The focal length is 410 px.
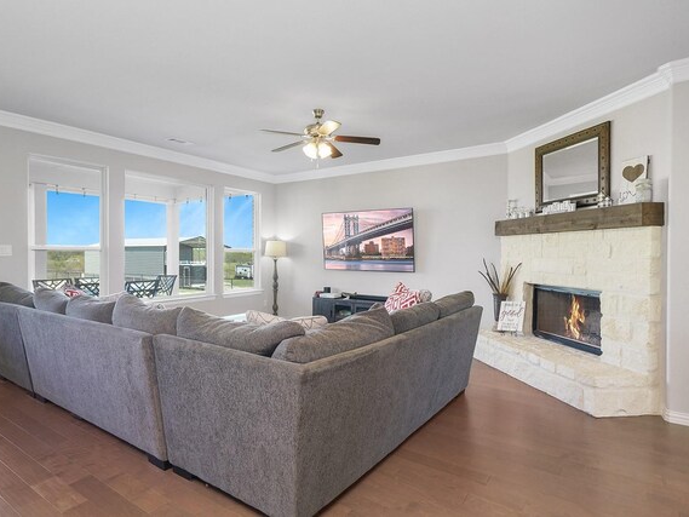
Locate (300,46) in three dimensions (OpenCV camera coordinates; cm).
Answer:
(-29, -141, 268)

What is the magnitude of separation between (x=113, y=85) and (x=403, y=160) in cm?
373

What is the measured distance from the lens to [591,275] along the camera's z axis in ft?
12.3

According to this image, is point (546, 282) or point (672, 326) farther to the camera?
point (546, 282)

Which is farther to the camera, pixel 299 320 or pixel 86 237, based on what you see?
pixel 86 237

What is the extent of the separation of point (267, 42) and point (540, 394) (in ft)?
11.8

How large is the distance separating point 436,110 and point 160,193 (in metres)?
4.31

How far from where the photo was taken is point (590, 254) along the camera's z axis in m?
3.77

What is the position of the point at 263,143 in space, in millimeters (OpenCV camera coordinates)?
(-1014, -1432, 5013)

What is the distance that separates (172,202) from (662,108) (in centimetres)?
595

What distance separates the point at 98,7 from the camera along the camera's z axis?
2.23 metres

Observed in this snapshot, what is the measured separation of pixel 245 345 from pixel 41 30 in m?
2.36

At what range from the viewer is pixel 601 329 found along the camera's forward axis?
365cm

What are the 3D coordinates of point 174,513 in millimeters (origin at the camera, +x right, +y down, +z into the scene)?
(-823, 1238, 1938)

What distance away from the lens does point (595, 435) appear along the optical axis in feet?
9.42

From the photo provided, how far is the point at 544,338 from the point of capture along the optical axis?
4407 mm

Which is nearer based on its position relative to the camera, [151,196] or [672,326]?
[672,326]

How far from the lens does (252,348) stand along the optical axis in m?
1.93

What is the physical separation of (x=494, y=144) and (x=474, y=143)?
0.85ft

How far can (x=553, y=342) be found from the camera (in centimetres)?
426

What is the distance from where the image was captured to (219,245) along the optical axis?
20.2 ft

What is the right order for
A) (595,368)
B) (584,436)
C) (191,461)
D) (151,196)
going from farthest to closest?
(151,196) → (595,368) → (584,436) → (191,461)

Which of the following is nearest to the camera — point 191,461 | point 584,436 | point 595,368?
point 191,461
